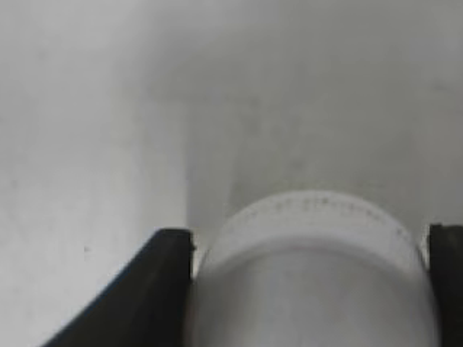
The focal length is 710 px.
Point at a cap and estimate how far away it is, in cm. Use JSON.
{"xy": [311, 336], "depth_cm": 10.3}
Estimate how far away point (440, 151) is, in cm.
12.4
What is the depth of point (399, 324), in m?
0.102
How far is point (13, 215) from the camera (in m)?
0.131
